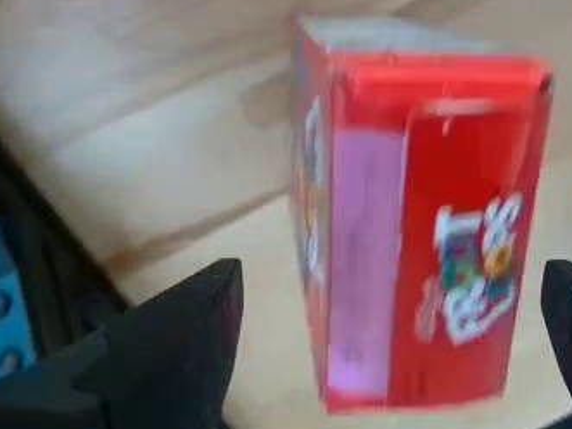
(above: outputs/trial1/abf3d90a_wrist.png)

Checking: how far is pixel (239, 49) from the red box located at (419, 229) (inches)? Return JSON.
{"answer_in": 5.0}

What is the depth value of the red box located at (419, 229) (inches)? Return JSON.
{"answer_in": 3.9}

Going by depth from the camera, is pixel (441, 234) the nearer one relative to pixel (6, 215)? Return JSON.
{"answer": true}

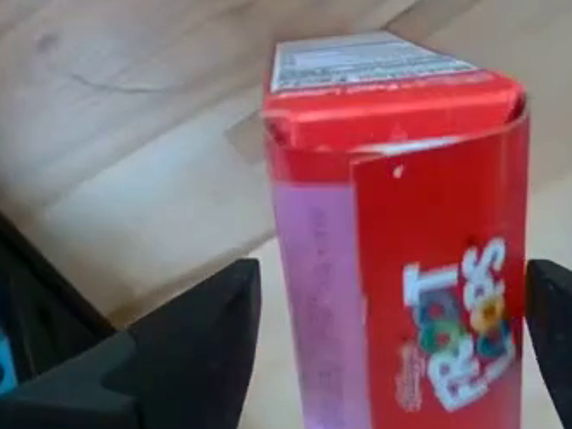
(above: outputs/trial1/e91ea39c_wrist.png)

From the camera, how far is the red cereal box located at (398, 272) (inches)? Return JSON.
{"answer_in": 3.4}

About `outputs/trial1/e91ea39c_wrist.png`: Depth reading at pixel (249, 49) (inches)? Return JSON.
{"answer_in": 7.4}

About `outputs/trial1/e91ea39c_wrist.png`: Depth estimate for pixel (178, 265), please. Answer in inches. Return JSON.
{"answer_in": 8.6}

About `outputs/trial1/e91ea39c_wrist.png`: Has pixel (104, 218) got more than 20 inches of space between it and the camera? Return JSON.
{"answer": false}

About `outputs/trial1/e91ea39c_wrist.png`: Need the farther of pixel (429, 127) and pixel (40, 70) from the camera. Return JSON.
{"answer": "pixel (40, 70)"}

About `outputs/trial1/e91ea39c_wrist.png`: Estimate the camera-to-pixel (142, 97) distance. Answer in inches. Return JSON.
{"answer_in": 7.7}

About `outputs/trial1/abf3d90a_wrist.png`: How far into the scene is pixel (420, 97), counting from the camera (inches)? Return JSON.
{"answer_in": 3.6}

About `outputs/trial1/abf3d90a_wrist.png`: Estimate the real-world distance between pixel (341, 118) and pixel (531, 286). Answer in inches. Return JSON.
{"answer_in": 7.7}

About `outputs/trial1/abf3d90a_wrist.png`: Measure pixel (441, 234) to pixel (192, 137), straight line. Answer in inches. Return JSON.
{"answer_in": 5.3}

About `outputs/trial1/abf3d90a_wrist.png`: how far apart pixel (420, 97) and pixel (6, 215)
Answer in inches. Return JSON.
{"answer_in": 6.2}

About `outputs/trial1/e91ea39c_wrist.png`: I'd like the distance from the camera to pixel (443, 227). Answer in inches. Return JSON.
{"answer_in": 3.3}

